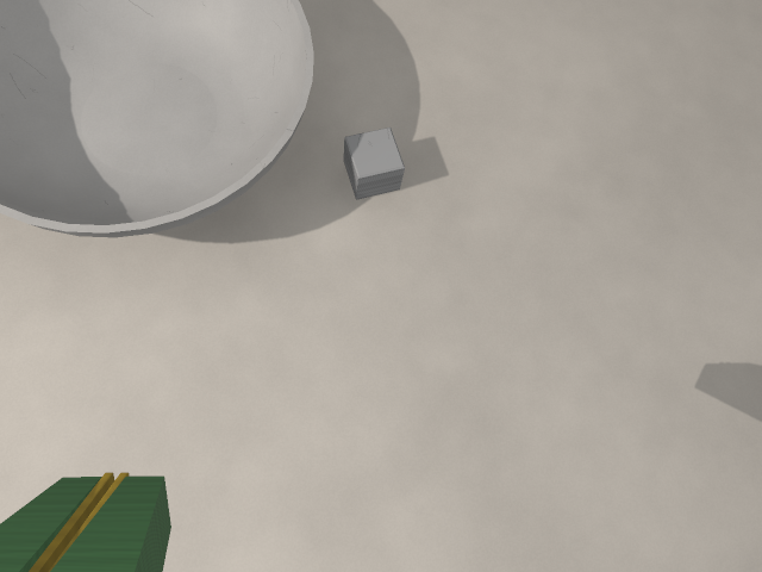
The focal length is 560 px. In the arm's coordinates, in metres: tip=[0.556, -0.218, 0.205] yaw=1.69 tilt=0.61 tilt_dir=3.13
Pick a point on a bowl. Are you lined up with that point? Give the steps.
Bowl: pixel (144, 107)
Going straight down, the gripper lands at: (254, 482)
Error right in the image ≈ -0.059 m
Error up in the image ≈ 0.165 m
Image right, in the arm's axes = (cos(yaw), sin(yaw)) = (cos(1.69), sin(1.69)) = (-0.119, 0.993)
Image up, in the arm's axes = (-sin(yaw), cos(yaw)) = (-0.993, -0.119)
Move = error right × image right + error up × image up = -0.059 × (-0.119, 0.993) + 0.165 × (-0.993, -0.119) = (-0.157, -0.078) m
Goal = tip + move = (0.556, -0.218) + (-0.157, -0.078) = (0.399, -0.296) m
Length of the move = √((-0.157)² + (-0.078)²) = 0.175 m
Lined up (within 0.02 m)? 0.175 ≥ 0.02, so no
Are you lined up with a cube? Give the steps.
Cube: pixel (373, 162)
Going straight down, the gripper lands at: (254, 482)
Error right in the image ≈ 0.046 m
Error up in the image ≈ 0.129 m
Image right, in the arm's axes = (cos(yaw), sin(yaw)) = (cos(1.69), sin(1.69)) = (-0.119, 0.993)
Image up, in the arm's axes = (-sin(yaw), cos(yaw)) = (-0.993, -0.119)
Move = error right × image right + error up × image up = 0.046 × (-0.119, 0.993) + 0.129 × (-0.993, -0.119) = (-0.134, 0.030) m
Goal = tip + move = (0.556, -0.218) + (-0.134, 0.030) = (0.422, -0.188) m
Length of the move = √((-0.134)² + 0.030²) = 0.137 m
Lined up (within 0.02 m)? 0.137 ≥ 0.02, so no
